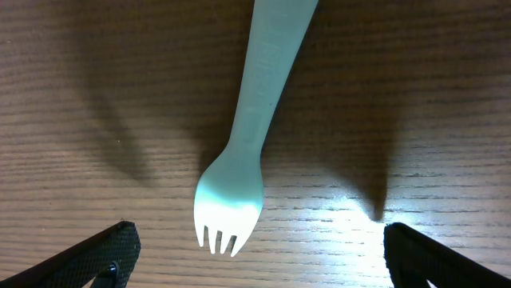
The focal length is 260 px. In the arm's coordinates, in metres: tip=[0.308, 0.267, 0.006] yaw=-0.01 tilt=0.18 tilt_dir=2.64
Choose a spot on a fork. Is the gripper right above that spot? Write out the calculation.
Fork: pixel (229, 193)
Where the gripper would land: (257, 227)
Gap right in the image ≈ -0.010 m
Gap up in the image ≈ 0.015 m
Image right, in the arm's axes = (cos(yaw), sin(yaw)) = (cos(-0.01), sin(-0.01)) = (1.000, -0.010)
Image up, in the arm's axes = (-sin(yaw), cos(yaw)) = (0.010, 1.000)
Move = gap right × image right + gap up × image up = -0.010 × (1.000, -0.010) + 0.015 × (0.010, 1.000) = (-0.010, 0.015) m
Goal = tip + move = (0.308, 0.267) + (-0.010, 0.015) = (0.298, 0.282) m
Length of the move = √((-0.010)² + 0.015²) = 0.018 m
Lined up (within 0.02 m)? 0.018 < 0.02, so yes
